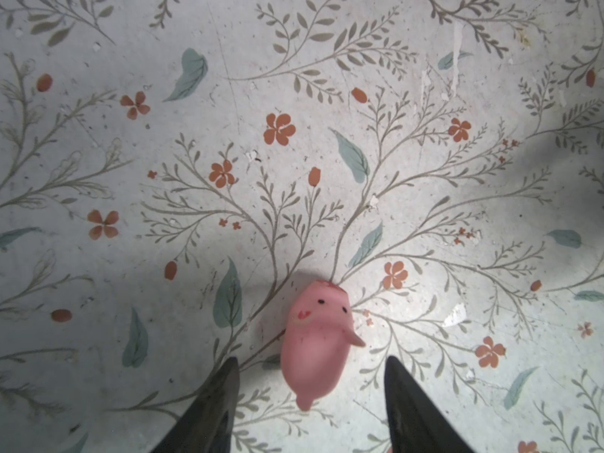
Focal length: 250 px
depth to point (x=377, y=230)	13.8 centimeters
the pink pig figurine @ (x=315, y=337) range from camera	10.5 centimeters
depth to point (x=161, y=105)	12.6 centimeters
